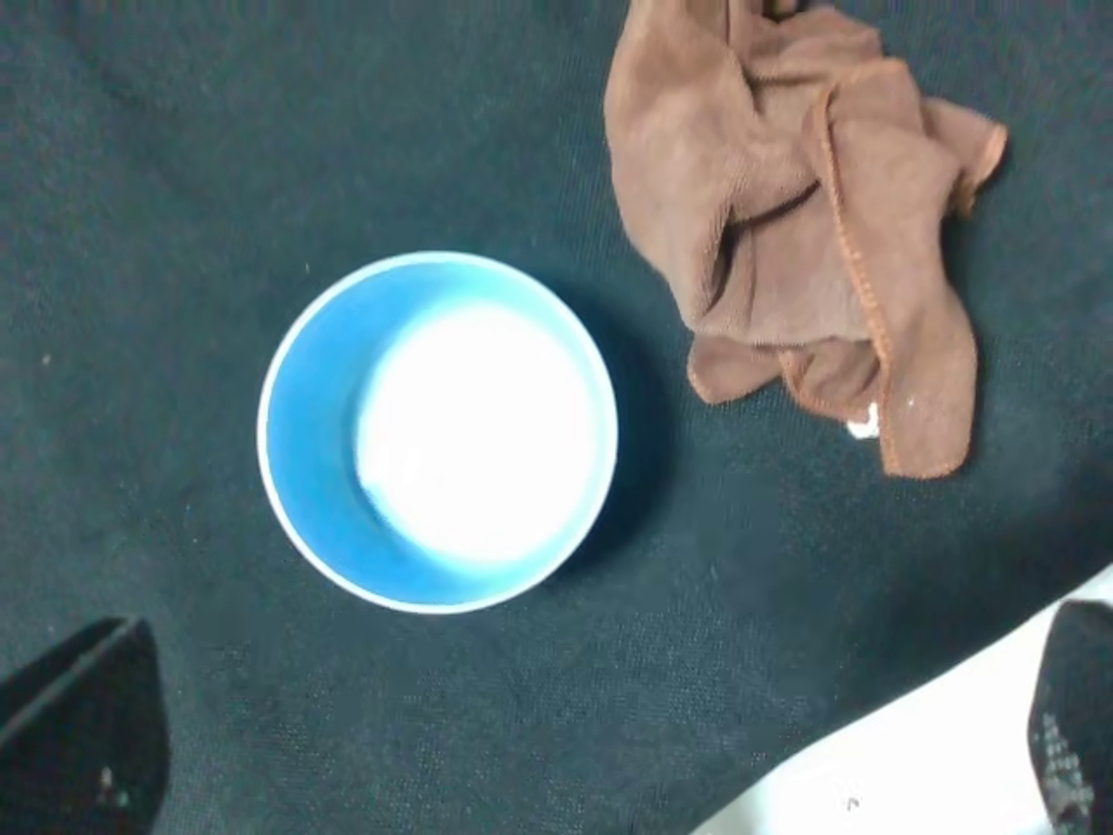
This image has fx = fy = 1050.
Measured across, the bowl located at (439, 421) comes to 11.3 centimeters.
